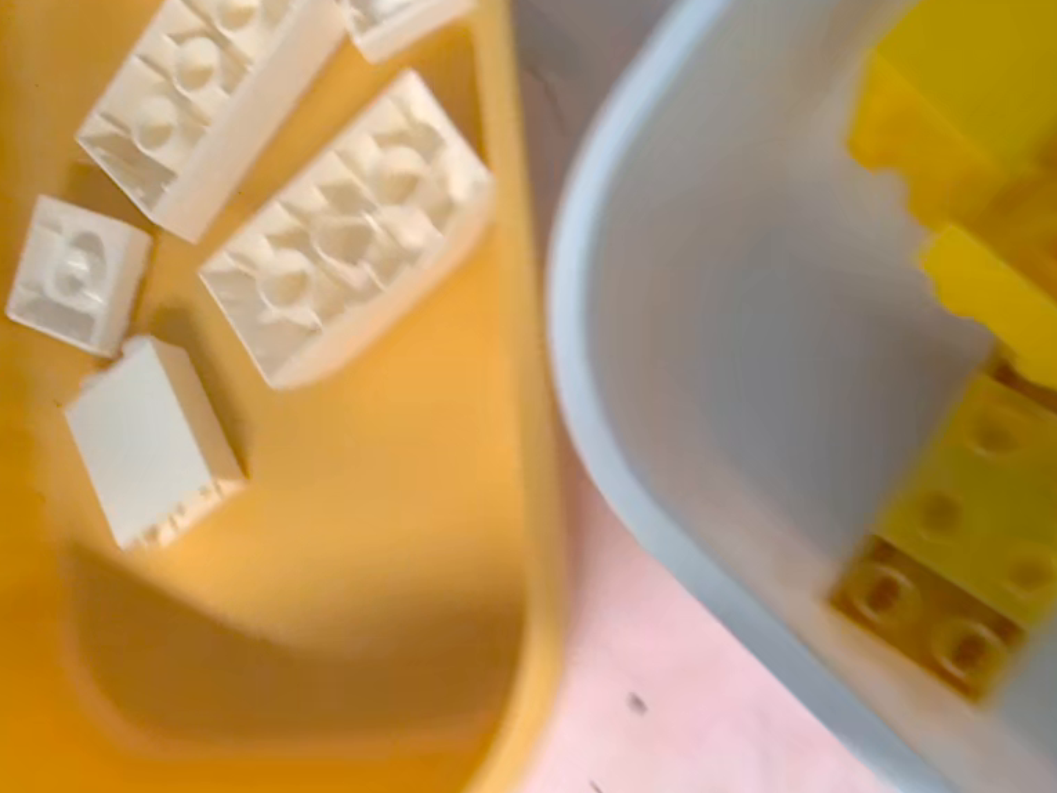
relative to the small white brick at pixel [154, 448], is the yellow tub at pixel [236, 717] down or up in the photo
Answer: down
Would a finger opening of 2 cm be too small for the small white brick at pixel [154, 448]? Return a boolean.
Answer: true
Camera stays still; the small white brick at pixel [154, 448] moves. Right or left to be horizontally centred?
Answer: right
